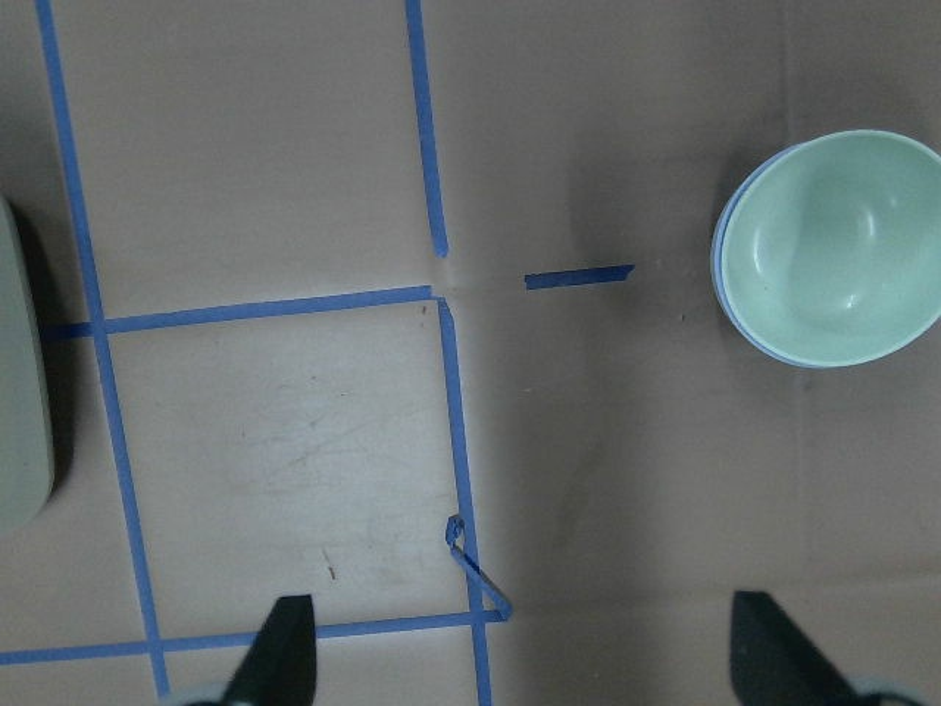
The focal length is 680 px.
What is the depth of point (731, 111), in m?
0.442
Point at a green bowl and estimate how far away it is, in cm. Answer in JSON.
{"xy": [837, 241], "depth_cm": 43.5}
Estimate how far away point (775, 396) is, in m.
0.468
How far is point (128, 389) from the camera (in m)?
0.470
